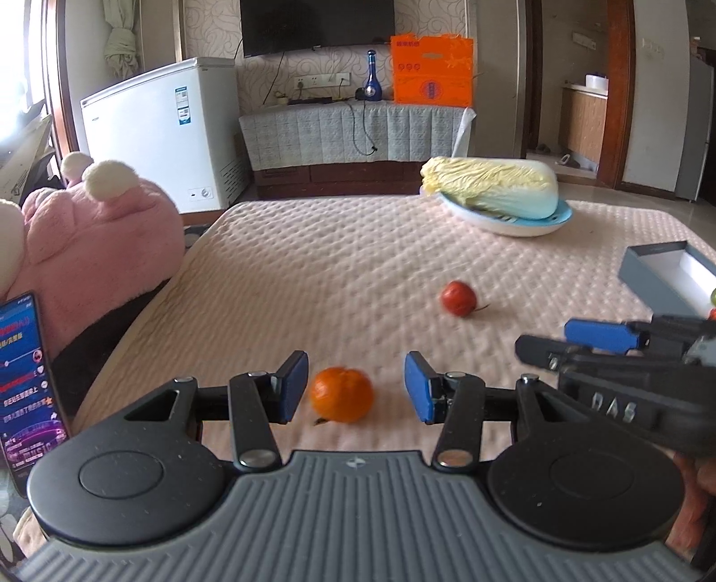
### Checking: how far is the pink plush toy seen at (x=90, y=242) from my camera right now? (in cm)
about 23.7 cm

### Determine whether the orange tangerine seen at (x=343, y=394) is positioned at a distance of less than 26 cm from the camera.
yes

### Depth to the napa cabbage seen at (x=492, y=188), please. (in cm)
about 41.2 cm

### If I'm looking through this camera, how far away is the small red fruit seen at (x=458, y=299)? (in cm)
about 27.3 cm

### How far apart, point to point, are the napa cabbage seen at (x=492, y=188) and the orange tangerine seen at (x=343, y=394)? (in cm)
about 34.9 cm

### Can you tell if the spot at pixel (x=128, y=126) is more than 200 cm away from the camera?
no

